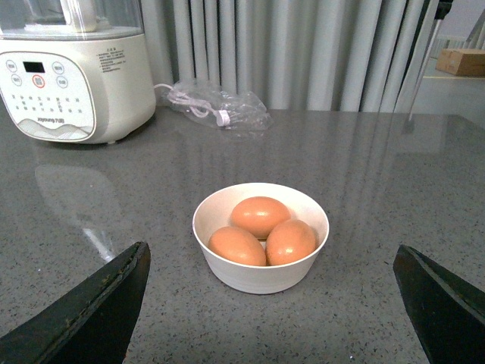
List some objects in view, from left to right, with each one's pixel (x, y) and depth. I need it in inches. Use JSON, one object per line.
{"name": "white kitchen appliance", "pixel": [71, 70], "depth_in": 16.4}
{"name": "white power cable", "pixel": [201, 108], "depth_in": 24.6}
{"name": "clear plastic bag", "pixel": [204, 102], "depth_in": 24.5}
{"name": "white bowl", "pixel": [213, 213], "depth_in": 11.6}
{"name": "brown egg", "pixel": [235, 244], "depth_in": 9.6}
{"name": "brown egg", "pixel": [258, 215], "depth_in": 11.1}
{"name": "brown egg", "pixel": [289, 241], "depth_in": 9.7}

